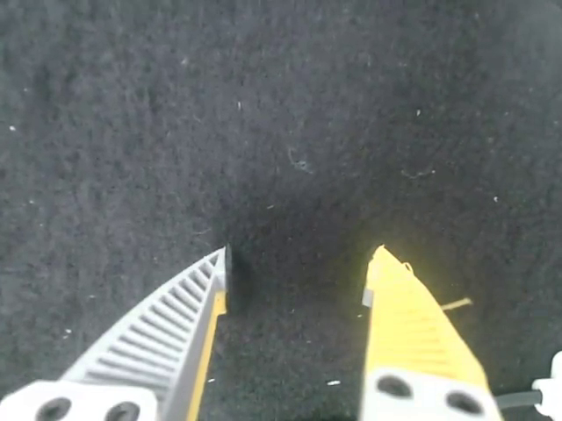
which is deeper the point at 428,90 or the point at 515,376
The point at 515,376

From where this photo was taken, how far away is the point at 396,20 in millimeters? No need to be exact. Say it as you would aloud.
One hundred thirteen millimetres

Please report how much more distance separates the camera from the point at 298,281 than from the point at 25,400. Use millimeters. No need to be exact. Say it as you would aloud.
Sixty-one millimetres

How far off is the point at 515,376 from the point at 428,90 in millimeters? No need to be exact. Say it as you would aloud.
One hundred three millimetres

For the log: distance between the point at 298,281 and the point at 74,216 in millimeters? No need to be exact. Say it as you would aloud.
Sixty-nine millimetres

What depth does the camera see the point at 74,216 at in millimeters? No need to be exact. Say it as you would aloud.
One hundred sixteen millimetres

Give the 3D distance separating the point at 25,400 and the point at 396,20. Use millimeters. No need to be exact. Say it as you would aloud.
One hundred twenty-two millimetres

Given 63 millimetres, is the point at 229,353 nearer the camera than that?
No

